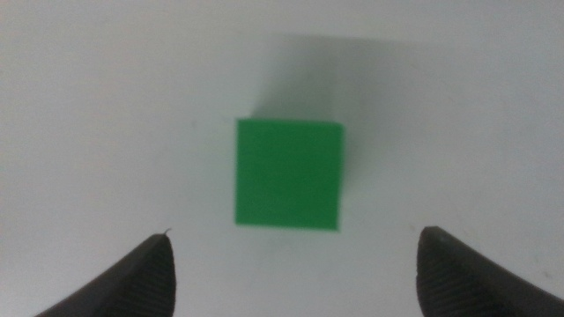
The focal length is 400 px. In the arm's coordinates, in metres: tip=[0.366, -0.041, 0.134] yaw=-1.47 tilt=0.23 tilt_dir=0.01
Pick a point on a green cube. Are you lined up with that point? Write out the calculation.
Green cube: at (288, 150)
Spot straight below the gripper: (288, 206)
Offset right in the picture: about 0.001 m
Offset up in the picture: about 0.026 m
Picture right, in the arm's axes = (cos(yaw), sin(yaw)) = (cos(-1.47), sin(-1.47)) = (0.101, -0.995)
Picture up, in the arm's axes = (-sin(yaw), cos(yaw)) = (0.995, 0.101)
Move = offset right * picture right + offset up * picture up = 0.001 * (0.101, -0.995) + 0.026 * (0.995, 0.101) = (0.026, 0.002) m
Goal = tip + move = (0.366, -0.041) + (0.026, 0.002) = (0.392, -0.039) m
Distance to move = sqrt(0.026^2 + 0.002^2) = 0.026 m
Lined up (within 0.02 m)? 0.026 >= 0.02, so no
